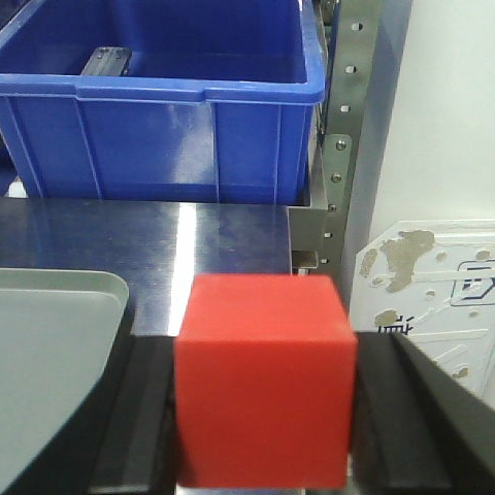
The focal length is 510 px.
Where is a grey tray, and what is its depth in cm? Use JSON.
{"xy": [24, 337], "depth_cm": 38.9}
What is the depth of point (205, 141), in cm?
52.7
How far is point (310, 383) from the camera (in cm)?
8.9
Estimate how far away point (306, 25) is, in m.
0.600
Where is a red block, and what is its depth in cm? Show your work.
Pixel: (266, 348)
Edge pixels: (175, 381), (353, 381)
Apparent size = 353 − 175 = 178 px
Real size ≈ 3.1 cm
Depth = focal length × real size / apparent size = 510 × 3.1 / 178 = 8.9 cm
